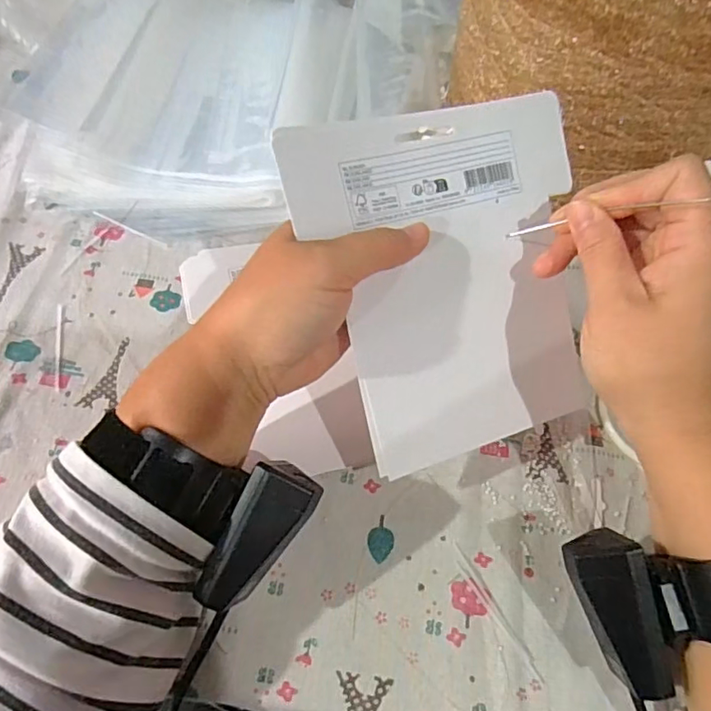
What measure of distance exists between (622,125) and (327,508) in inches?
12.09

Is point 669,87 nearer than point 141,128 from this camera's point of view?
Yes

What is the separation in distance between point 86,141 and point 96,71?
70mm

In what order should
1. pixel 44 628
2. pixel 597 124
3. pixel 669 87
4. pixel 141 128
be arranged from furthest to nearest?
pixel 141 128 → pixel 597 124 → pixel 669 87 → pixel 44 628

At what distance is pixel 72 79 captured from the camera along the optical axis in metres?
0.428

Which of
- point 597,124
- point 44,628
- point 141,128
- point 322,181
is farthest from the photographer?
point 141,128

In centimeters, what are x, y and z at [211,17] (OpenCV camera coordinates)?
(-13.1, -30.7, 49.5)

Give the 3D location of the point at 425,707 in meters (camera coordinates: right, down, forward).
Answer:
(0.034, 0.172, 0.266)

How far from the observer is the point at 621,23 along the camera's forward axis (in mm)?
316

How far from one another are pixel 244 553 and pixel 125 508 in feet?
0.188

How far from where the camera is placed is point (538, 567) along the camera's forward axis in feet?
0.992

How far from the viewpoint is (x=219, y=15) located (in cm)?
49.8

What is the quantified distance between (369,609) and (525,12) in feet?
1.212

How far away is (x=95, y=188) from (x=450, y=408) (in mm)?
317

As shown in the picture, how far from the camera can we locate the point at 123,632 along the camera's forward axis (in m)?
0.226

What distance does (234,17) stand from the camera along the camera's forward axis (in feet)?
1.641

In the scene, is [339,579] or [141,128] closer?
[339,579]

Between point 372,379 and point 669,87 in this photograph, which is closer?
point 372,379

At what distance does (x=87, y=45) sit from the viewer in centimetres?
44.6

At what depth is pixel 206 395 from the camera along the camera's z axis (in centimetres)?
24.5

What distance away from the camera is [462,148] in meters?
0.288

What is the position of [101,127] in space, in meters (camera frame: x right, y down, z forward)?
(-0.196, -0.176, 0.421)

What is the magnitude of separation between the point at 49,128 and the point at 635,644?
497 mm
